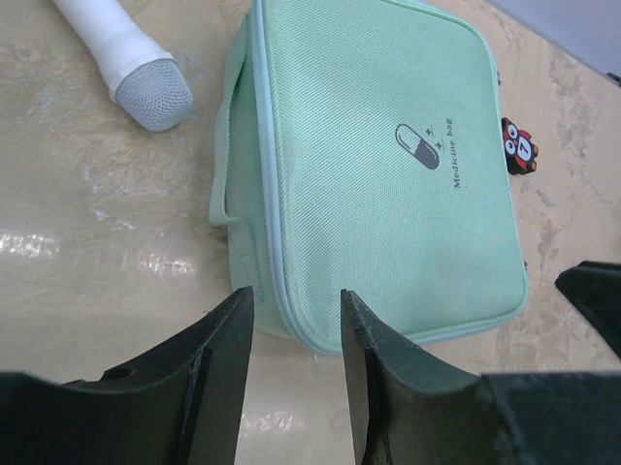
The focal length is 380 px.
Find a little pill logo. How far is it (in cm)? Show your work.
Location: (406, 136)
Opposite edges: (396, 128), (438, 165)
Size in the image = sqrt((438 - 396)^2 + (165 - 128)^2) = 56 px
Actual size ≈ 3.9 cm
Distance = focal length * actual size / size in the image = 380 * 3.9 / 56 = 26.5 cm
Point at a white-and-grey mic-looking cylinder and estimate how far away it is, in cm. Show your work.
Location: (143, 77)
Opposite edges: (100, 70), (152, 40)
Size in the image = sqrt((152 - 100)^2 + (70 - 40)^2) = 60 px
Actual size ≈ 3.8 cm
Distance = focal length * actual size / size in the image = 380 * 3.8 / 60 = 24.1 cm
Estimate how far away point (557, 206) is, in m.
0.511
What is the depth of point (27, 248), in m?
0.228
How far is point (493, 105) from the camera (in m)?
0.307
